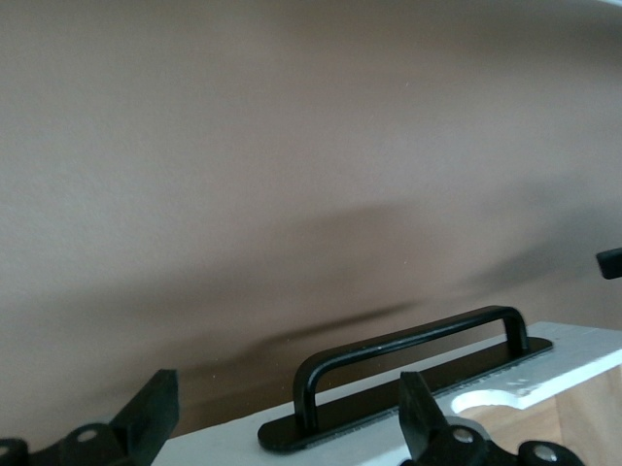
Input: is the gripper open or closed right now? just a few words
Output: open, jaws spread apart
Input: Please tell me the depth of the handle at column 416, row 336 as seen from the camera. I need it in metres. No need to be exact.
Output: 0.24 meters
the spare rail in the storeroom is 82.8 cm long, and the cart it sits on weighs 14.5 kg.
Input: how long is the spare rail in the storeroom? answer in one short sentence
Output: the spare rail is 82.8 cm long.
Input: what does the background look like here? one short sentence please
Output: it's a plain brownish-beige surface with soft shadows across it.
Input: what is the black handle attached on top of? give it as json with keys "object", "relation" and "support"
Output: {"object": "black handle", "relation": "on", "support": "white board"}
